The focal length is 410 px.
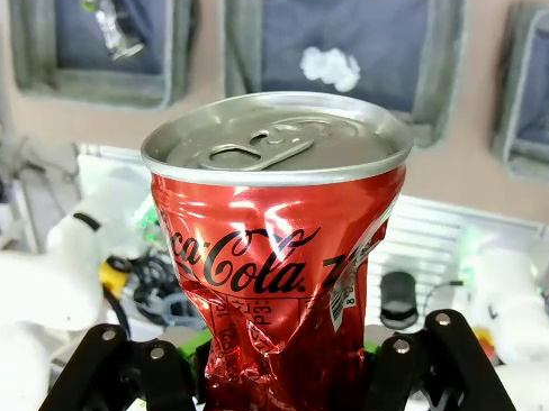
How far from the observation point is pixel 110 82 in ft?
1.945

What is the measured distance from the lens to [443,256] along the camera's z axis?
80.4cm

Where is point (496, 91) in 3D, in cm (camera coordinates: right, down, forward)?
(30.7, -15.3, 49.5)

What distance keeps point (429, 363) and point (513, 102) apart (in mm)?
441

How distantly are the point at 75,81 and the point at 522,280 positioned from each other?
85.0cm

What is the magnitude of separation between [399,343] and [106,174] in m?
0.849

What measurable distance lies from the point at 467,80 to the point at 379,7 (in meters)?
0.153

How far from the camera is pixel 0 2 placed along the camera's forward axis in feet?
4.727

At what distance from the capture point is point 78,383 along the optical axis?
0.090 metres

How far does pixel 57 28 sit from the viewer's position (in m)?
0.565

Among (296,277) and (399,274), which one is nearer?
(296,277)

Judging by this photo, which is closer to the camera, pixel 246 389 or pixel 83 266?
pixel 246 389

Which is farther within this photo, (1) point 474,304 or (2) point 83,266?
(1) point 474,304

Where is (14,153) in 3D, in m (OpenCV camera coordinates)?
(-1.353, -0.267, 1.841)

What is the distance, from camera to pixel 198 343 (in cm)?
11.2

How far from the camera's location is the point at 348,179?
0.087 metres

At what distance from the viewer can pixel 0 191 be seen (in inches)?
77.81

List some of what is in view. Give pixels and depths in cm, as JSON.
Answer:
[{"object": "can", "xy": [280, 261], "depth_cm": 9.2}]
